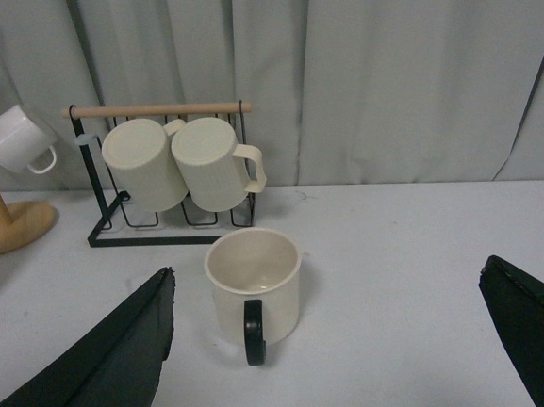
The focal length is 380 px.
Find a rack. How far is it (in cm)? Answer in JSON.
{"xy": [232, 109], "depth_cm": 47.9}
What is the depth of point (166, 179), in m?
0.450
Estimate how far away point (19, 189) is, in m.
0.651
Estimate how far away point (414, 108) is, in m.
0.547
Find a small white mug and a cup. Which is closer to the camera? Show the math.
Small white mug: at (12, 140), depth ≈ 48.0 cm
Cup: at (251, 265), depth ≈ 42.6 cm
Depths: 42.6 < 48.0
Closer: cup
